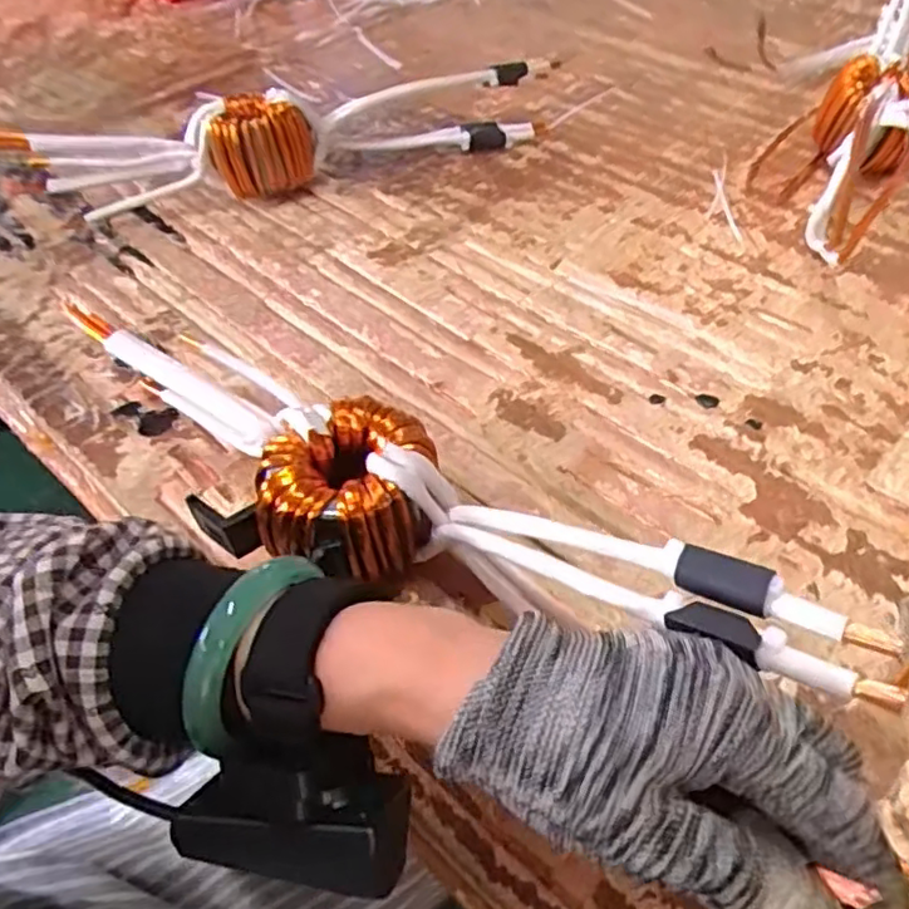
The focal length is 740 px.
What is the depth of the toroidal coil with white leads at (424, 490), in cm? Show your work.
Edge pixels: (147, 389), (901, 643)
True size ≈ 35.7 cm
Size in the image = √((901 − 147)² + (643 − 389)²) = 796 px
Depth = focal length × true size / size in the image = 740 × 35.7 / 796 = 33.2 cm
